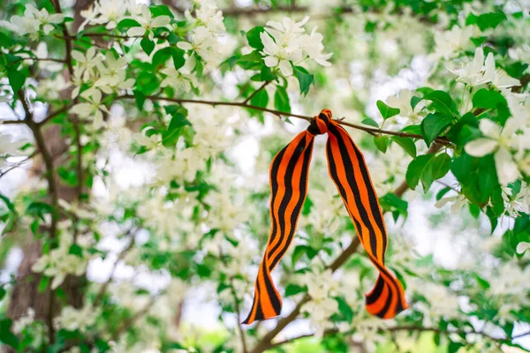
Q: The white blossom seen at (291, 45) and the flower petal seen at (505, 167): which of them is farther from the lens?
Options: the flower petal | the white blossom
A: the white blossom
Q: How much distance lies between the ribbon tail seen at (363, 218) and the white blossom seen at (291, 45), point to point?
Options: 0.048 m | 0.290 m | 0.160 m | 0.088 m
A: 0.160 m
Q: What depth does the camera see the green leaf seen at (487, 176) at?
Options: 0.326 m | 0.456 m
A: 0.456 m
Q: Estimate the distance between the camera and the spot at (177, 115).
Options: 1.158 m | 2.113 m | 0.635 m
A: 0.635 m
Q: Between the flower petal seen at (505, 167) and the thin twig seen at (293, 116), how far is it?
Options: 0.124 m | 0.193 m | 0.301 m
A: 0.193 m
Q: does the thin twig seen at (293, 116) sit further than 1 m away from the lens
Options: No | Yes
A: No
